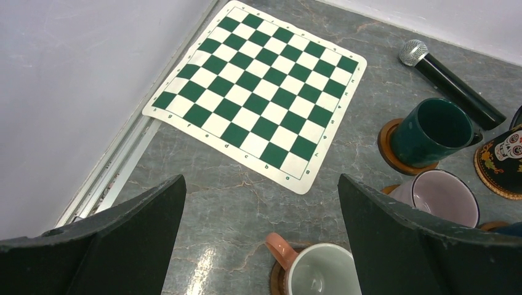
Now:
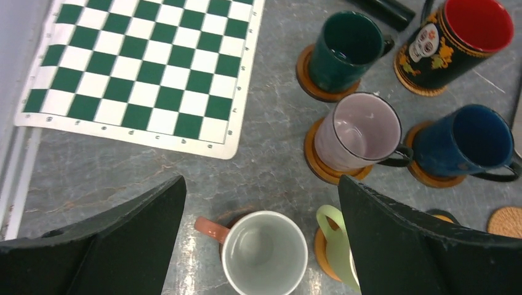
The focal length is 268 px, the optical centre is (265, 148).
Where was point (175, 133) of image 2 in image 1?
[261, 158]
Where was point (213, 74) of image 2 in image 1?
[306, 119]
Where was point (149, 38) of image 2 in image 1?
[262, 77]
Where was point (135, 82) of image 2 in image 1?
[241, 107]
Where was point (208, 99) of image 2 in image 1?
[296, 138]
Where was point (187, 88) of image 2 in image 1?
[281, 124]
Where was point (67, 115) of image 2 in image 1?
[183, 117]
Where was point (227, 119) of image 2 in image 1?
[308, 160]
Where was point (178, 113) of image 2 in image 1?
[269, 142]
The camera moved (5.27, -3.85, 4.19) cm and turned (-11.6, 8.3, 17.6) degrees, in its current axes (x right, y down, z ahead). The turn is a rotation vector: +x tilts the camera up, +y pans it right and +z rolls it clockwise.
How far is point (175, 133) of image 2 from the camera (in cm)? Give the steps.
Same point in image 1: (261, 158)
Lens distortion: small
With the camera's turn undone = (261, 158) rotated by (11.6, -8.3, -17.6) degrees = (217, 111)
Shift in x = 217 - 175 = 42 px
Pixels from centre = 217 - 265 = -48 px
Depth = (focal length × move right - pixels from centre × move ahead) / shift = (268 × 5.27 - (-48) × 4.19) / 42 = (1412.36 - (-201.12)) / 42 = 1613.48 / 42 = 38.4 cm
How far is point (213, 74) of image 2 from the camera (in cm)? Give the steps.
Same point in image 1: (306, 119)
Lens distortion: small
With the camera's turn undone = (306, 119) rotated by (11.6, -8.3, -17.6) degrees = (249, 58)
Shift in x = 249 - 213 = 36 px
Pixels from centre = 249 - 265 = -16 px
Depth = (focal length × move right - pixels from centre × move ahead) / shift = (268 × 5.27 - (-16) × 4.19) / 36 = (1412.36 - (-67.04)) / 36 = 1479.4 / 36 = 41.1 cm
